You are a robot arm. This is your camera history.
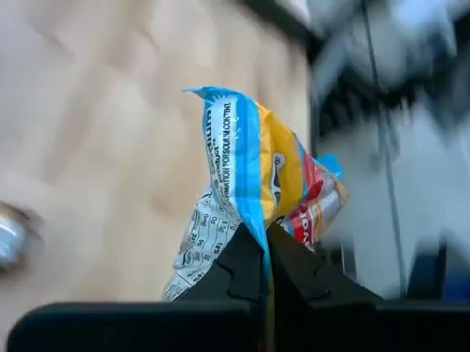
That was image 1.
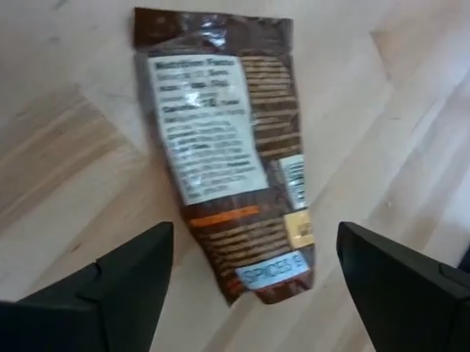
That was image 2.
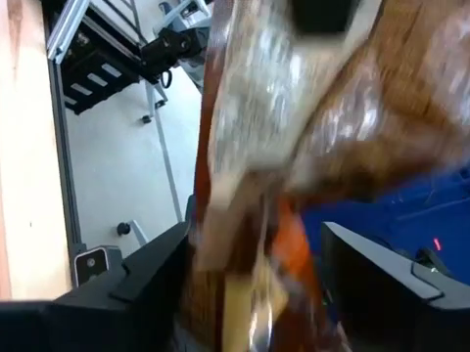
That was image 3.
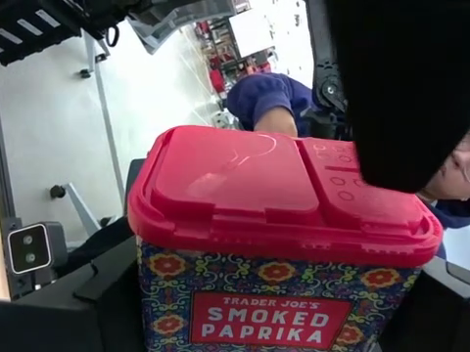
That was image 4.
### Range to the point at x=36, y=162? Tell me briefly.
Maybe 144.1 centimetres.

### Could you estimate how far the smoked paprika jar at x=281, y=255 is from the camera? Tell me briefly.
Roughly 6.2 centimetres from the viewpoint.

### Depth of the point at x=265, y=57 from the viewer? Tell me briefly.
404.4 centimetres or so.

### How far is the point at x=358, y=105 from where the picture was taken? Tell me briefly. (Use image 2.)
18.8 centimetres or so.

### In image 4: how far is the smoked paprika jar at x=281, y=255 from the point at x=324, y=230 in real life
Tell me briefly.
~1.0 centimetres

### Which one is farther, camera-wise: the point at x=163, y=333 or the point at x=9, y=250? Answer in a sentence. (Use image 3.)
My answer is the point at x=9, y=250.

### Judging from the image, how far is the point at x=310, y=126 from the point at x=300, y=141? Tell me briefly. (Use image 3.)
approx 0.4 centimetres

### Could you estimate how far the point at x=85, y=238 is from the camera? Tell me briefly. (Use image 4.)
159.2 centimetres.

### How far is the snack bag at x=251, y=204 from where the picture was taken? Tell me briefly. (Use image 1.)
Somewhere near 9.3 centimetres.

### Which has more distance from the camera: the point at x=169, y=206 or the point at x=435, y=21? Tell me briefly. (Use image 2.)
Farther: the point at x=435, y=21

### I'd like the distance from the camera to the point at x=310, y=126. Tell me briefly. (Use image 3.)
7.2 centimetres, roughly.

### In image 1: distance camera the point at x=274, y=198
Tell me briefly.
Maybe 10.6 centimetres.

